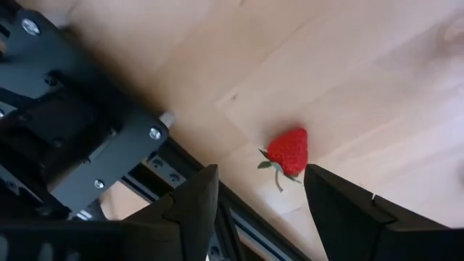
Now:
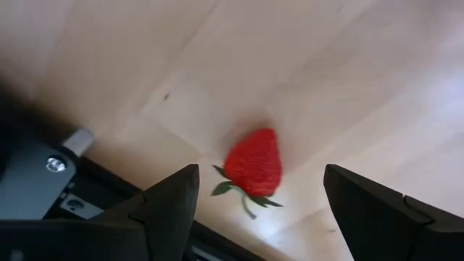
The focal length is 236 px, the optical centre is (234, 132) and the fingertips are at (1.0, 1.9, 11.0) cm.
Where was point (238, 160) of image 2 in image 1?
[279, 146]
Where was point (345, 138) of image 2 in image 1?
[358, 142]
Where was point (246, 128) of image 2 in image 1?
[286, 125]
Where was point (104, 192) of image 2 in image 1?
[173, 158]
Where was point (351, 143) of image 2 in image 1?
[363, 146]
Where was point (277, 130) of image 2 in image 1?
[308, 130]
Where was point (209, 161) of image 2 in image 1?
[253, 145]
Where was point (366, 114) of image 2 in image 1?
[375, 126]
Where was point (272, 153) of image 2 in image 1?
[303, 145]
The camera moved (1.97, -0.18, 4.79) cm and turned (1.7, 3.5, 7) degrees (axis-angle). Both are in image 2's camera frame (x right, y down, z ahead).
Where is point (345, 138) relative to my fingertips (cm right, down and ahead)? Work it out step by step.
Match in image 1: (358, 142)
Lens distortion: small
With the camera's turn undone = (358, 142) rotated by (-1.7, -3.5, -7) degrees = (341, 135)
Disparity in x = 341 - 345 = -4 px, too small to triangulate
Estimated depth ≈ 12.7 cm
Right of the camera = (x - centre x) · depth / focal length = (345 - 234) · 12.7 / 236 = 6.0 cm
Down from the camera = (y - centre y) · depth / focal length = (138 - 132) · 12.7 / 236 = 0.3 cm
Offset = (right, down, depth) - fingertips = (6.0, 0.3, 12.7) - (1.0, 1.9, 11.0) = (5.0, -1.6, 1.7) cm
Would the fingertips close on that exact spot? no
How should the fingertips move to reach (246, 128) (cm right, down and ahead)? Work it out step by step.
Match in image 1: (286, 125)
Lens distortion: small
With the camera's turn undone = (286, 125) rotated by (-1.7, -3.5, -7) degrees = (270, 127)
Disparity in x = 270 - 246 = 24 px
Pixels from centre = 270 - 234 = 36 px
Depth = (focal length · move right - pixels from centre · move ahead) / disparity = (236 · 1.97 - 36 · 4.79) / 24 = (464.92 - 172.44) / 24 = 292.48 / 24 = 12.2 cm
Right of the camera = (x - centre x) · depth / focal length = (246 - 234) · 12.2 / 236 = 0.6 cm
Down from the camera = (y - centre y) · depth / focal length = (128 - 132) · 12.2 / 236 = -0.2 cm
Offset = (right, down, depth) - fingertips = (0.6, -0.2, 12.2) - (1.0, 1.9, 11.0) = (-0.4, -2.1, 1.2) cm
Would the fingertips close on that exact spot? no
